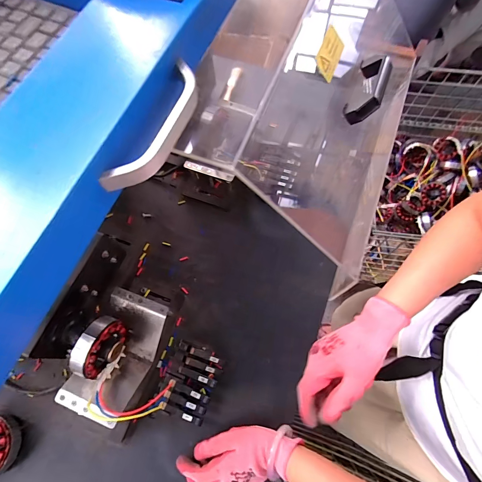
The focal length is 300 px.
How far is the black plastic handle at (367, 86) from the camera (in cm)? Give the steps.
Endpoints: (379, 56), (352, 125)
Physical size ≈ 9.8 cm
Size in the image = √((379 − 352)² + (125 − 56)²) = 74 px
Distance from the camera = focal length × physical size ÷ size in the image = 300 × 9.8 ÷ 74 = 39.7 cm
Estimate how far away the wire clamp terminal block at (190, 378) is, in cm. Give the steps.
Endpoints: (195, 343), (169, 413)
Physical size ≈ 12.0 cm
Size in the image = √((195 − 169)² + (413 − 343)²) = 75 px
Distance from the camera = focal length × physical size ÷ size in the image = 300 × 12.0 ÷ 75 = 48.0 cm
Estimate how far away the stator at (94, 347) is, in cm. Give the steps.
Endpoints: (120, 321), (75, 374)
Physical size ≈ 10.4 cm
Size in the image = √((120 − 75)² + (374 − 321)²) = 70 px
Distance from the camera = focal length × physical size ÷ size in the image = 300 × 10.4 ÷ 70 = 44.6 cm
